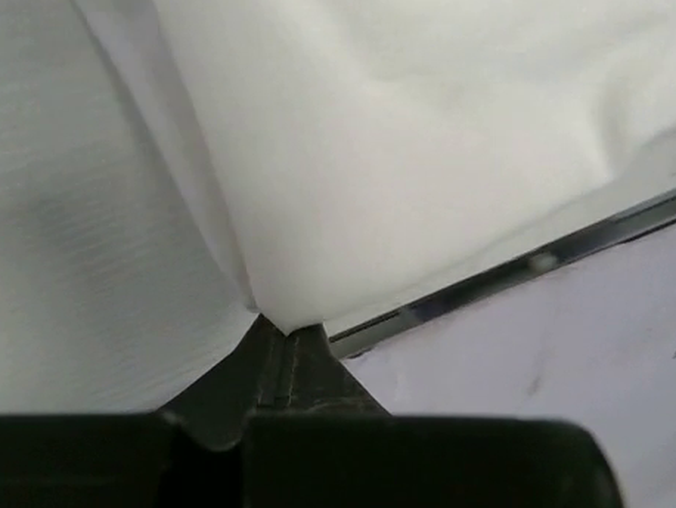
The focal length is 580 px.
Q1. Tell me the distance between the camera and point column 102, row 340. Answer in centimeters.
A1. approx. 17.1 cm

Q2. Work out how far point column 459, row 14 is from the camera's viewpoint. Answer in centimeters.
A2. approx. 15.2 cm

Q3. How much distance separates the camera from point column 160, row 334, in centimeters?
A3. approx. 18.0 cm

Q4. Which one is closer to the lens, point column 378, row 335 or point column 465, row 194, in this image?
A4. point column 465, row 194

Q5. Is point column 456, row 238 nearer than 10 cm to the camera or not? (Y/N)
A5. N

Q6. Depth estimate for point column 188, row 102, please. Answer in centimeters.
A6. approx. 13.7 cm

